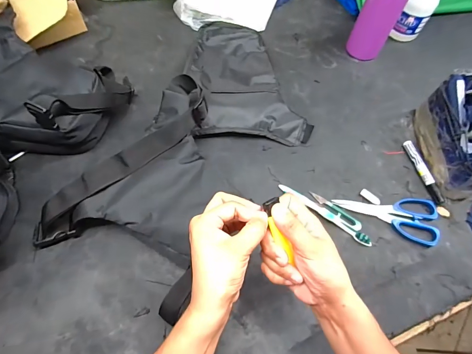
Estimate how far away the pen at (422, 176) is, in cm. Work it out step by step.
Edge pixels: (405, 141), (442, 205)
True span across the line of sight ≈ 13.9 cm
Span in the image = √((442 − 405)² + (205 − 141)²) = 74 px
Focal length ≈ 290 px
Distance = focal length × true span ÷ span in the image = 290 × 13.9 ÷ 74 = 54.5 cm
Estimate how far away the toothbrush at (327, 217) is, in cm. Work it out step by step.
Edge pixels: (280, 184), (372, 245)
True span across the line of sight ≈ 19.1 cm
Span in the image = √((372 − 280)² + (245 − 184)²) = 110 px
Distance = focal length × true span ÷ span in the image = 290 × 19.1 ÷ 110 = 50.4 cm
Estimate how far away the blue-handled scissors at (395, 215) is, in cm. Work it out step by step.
Edge pixels: (335, 199), (435, 246)
True span across the line of sight ≈ 19.4 cm
Span in the image = √((435 − 335)² + (246 − 199)²) = 110 px
Distance = focal length × true span ÷ span in the image = 290 × 19.4 ÷ 110 = 51.1 cm
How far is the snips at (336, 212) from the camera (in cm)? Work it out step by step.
Edge pixels: (310, 191), (360, 230)
True span across the line of sight ≈ 11.1 cm
Span in the image = √((360 − 310)² + (230 − 191)²) = 63 px
Distance = focal length × true span ÷ span in the image = 290 × 11.1 ÷ 63 = 51.1 cm
